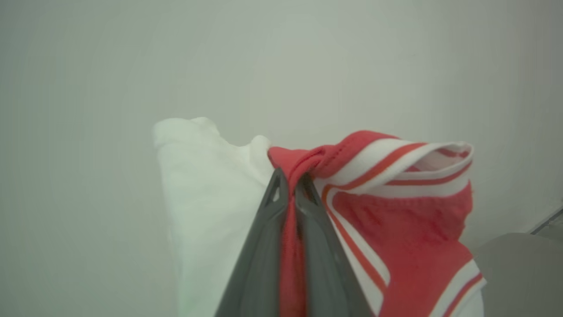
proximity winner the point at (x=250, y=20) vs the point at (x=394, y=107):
the point at (x=250, y=20)
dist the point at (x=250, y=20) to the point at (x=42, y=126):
39 cm
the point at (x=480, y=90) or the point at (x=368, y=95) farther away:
the point at (x=480, y=90)
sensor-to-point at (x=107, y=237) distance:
37 cm
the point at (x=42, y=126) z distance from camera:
33 cm
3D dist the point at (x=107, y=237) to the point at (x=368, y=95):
59 cm
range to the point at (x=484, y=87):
59 cm
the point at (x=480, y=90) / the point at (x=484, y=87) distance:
2 cm
